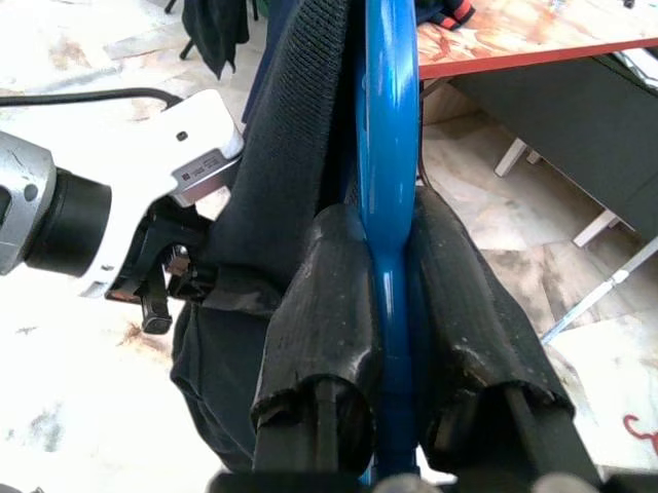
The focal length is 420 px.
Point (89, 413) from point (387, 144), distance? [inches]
Close to 36.8 in.
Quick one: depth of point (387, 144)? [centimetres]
It's roughly 6.6 cm from the lens.
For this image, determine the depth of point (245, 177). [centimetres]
That's 13.4 cm.
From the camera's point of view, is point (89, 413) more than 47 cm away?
Yes.
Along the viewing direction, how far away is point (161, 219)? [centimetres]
Point (161, 219) sits about 18.8 cm away.
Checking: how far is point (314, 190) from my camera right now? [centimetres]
Close to 11.3 cm.
